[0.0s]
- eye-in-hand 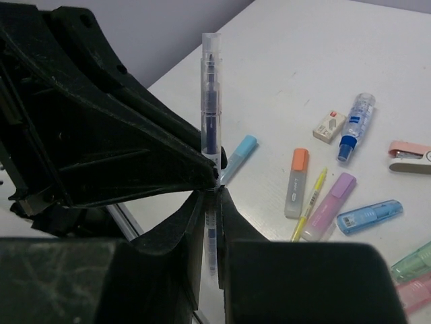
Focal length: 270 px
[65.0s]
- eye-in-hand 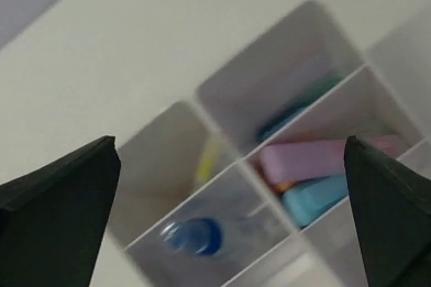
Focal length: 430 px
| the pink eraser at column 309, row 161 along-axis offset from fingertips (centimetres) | 5.1 |
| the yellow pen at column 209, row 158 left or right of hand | left |
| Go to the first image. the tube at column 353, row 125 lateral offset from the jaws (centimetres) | right 21.2 |
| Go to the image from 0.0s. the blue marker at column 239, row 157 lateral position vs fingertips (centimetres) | right 3.6 |
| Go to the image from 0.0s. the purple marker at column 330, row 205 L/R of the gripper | right |
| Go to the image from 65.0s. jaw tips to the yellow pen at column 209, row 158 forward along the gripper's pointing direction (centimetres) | 5.8 |
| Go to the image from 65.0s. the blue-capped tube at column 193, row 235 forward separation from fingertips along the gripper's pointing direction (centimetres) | 1.4 |
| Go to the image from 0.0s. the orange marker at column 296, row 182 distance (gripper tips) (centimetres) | 28.5 |
